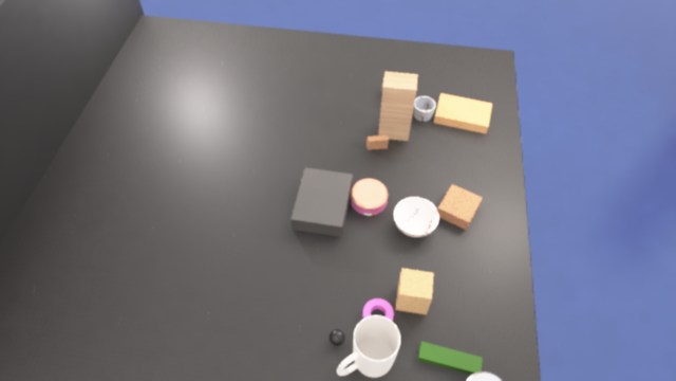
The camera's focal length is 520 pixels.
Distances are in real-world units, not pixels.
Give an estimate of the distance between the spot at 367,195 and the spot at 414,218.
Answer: around 120 millimetres
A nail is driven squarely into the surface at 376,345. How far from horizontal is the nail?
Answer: around 89°
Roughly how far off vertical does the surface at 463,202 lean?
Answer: around 90°
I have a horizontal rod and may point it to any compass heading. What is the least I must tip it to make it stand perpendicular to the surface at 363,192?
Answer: around 90°
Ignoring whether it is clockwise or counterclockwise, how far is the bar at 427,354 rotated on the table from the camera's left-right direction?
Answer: around 15°
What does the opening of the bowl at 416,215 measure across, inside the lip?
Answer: around 95 millimetres
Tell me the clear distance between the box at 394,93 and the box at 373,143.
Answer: around 17 millimetres
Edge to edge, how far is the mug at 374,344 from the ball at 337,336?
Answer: around 24 millimetres
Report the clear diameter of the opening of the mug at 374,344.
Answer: around 79 millimetres
